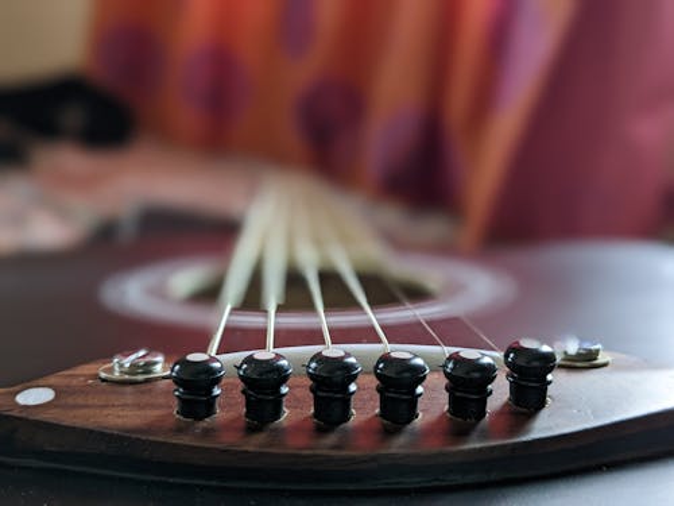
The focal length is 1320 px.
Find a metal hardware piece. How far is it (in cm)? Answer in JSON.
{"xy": [135, 367], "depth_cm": 22.2}
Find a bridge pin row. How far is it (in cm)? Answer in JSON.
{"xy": [347, 371], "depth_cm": 20.5}
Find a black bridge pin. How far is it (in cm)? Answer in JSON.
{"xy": [333, 385], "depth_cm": 20.5}
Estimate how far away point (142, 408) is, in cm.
21.2
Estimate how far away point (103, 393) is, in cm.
21.7
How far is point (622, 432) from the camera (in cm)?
20.7
